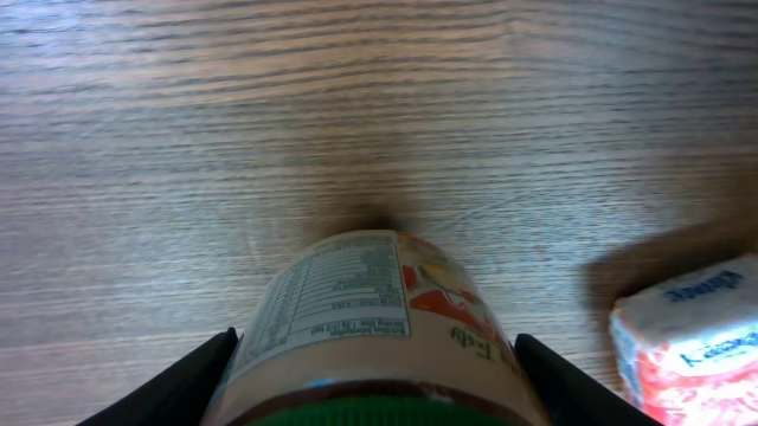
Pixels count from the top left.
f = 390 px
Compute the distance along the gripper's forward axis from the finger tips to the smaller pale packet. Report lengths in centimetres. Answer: 3.2 centimeters
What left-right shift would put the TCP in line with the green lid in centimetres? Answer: left 0.2 centimeters
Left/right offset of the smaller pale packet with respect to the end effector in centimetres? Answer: right 10.6 centimeters
